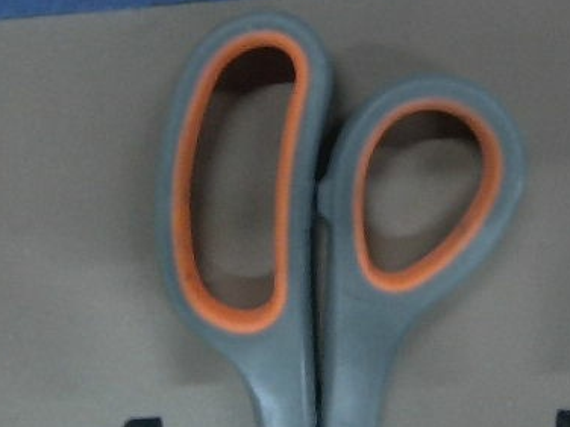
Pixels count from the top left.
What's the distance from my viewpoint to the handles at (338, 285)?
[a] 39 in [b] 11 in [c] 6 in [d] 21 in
[c] 6 in

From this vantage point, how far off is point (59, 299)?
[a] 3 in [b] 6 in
[b] 6 in

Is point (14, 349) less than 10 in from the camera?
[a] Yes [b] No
[a] Yes

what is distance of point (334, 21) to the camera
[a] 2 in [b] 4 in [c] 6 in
[c] 6 in

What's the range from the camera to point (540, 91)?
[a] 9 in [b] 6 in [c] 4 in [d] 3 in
[b] 6 in

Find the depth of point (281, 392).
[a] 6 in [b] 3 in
[a] 6 in

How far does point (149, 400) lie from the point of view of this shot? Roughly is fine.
7 in

